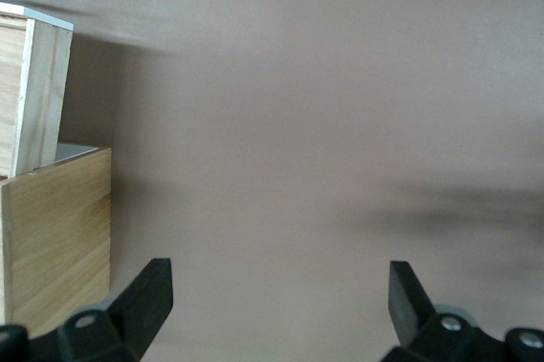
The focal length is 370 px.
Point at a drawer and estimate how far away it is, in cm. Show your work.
Pixel: (33, 85)
Edges: (36, 11), (36, 168)
Apparent span = 168 - 11 = 157 px
True span ≈ 18.3 cm
Depth = focal length · true span / apparent span = 370 · 18.3 / 157 = 43.1 cm
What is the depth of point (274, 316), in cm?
62.0
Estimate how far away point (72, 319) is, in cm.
12.8
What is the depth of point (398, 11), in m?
0.53
